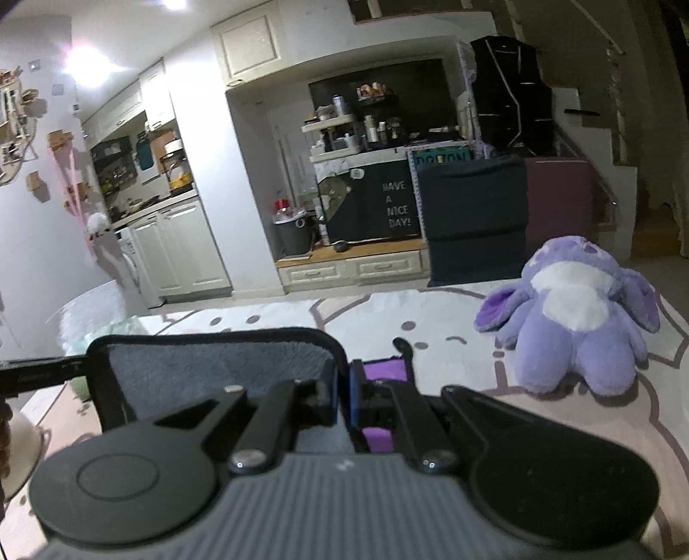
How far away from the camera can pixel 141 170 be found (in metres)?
2.56

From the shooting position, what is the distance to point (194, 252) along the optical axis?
7.710 ft

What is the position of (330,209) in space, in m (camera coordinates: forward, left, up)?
(2.061, 0.100, 0.553)

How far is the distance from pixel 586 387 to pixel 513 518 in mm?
311

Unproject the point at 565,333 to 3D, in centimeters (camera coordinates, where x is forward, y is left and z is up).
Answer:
(24.5, -20.5, -3.7)

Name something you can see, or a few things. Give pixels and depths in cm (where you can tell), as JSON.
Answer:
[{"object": "purple plush toy", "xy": [573, 310], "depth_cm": 25.9}, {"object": "white bowl", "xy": [20, 444]}]

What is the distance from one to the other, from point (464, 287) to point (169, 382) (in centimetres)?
41.7

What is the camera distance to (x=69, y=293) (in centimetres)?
80.3

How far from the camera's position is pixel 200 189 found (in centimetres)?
203.1

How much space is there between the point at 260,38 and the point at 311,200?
129.5 centimetres

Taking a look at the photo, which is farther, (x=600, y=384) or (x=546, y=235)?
(x=546, y=235)

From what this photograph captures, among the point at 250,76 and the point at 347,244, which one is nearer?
the point at 250,76

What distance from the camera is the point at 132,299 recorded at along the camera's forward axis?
1.10 meters

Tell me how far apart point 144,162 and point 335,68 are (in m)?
2.07

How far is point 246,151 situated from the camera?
1.92 meters

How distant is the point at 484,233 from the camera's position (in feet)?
3.33

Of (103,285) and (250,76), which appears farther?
(250,76)

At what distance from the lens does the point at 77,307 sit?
1.297ft
